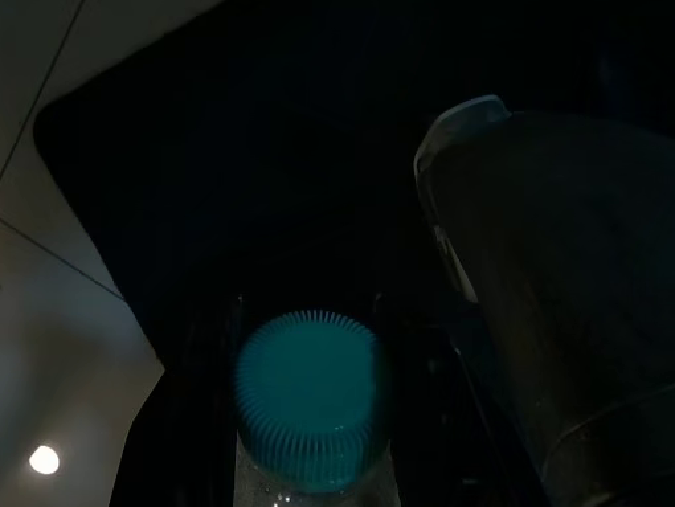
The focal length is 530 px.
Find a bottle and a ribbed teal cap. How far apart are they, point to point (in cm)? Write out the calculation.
Bottle: pixel (315, 486), depth ≈ 8.3 cm
Ribbed teal cap: pixel (310, 371), depth ≈ 8.9 cm
Offset in the image plane ≈ 1.7 cm
Depth offset = 8.9 − 8.3 = 0.6 cm
Straight-line distance = √(offset in the image plane² + depth offset²) = √(1.7² + 0.6²) = 1.8 cm
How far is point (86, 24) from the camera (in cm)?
58.2
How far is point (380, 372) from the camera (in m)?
0.09
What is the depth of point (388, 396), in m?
0.09
